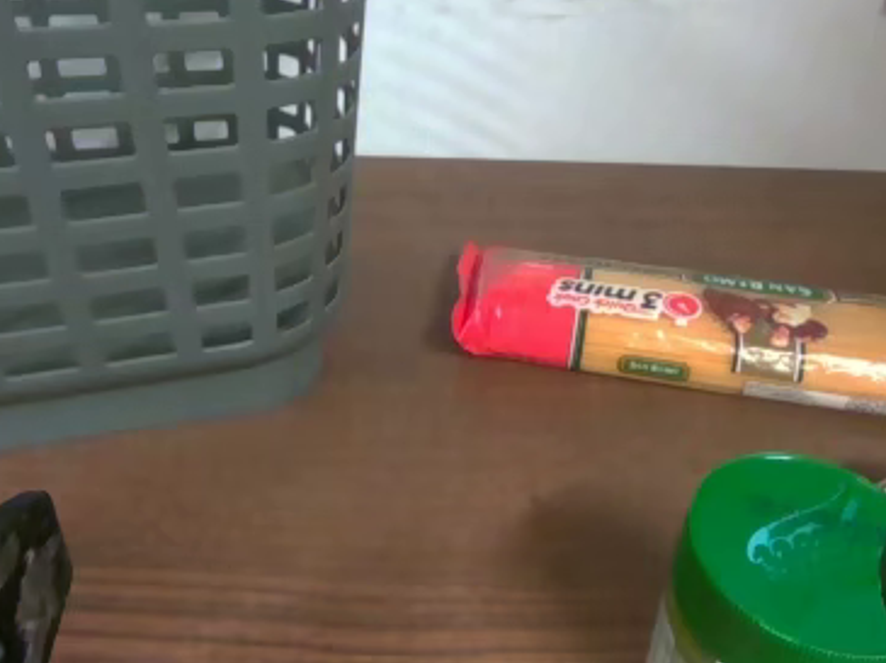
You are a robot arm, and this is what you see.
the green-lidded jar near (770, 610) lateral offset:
Right 0.069 m
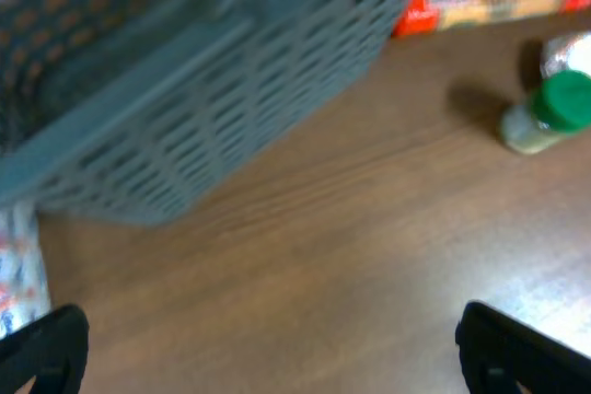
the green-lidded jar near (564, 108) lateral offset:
Right 0.288 m
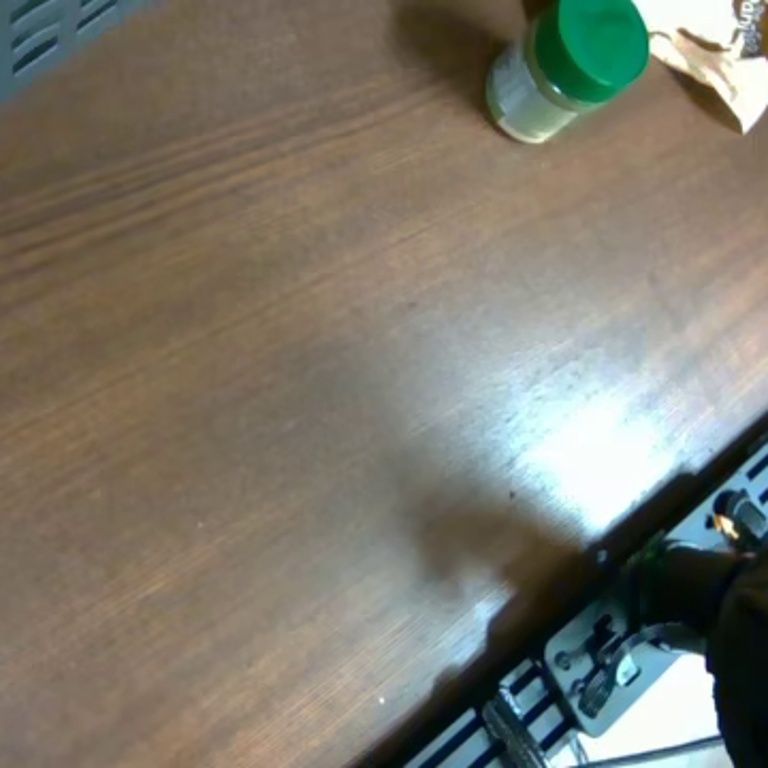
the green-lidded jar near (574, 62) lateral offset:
Right 0.112 m
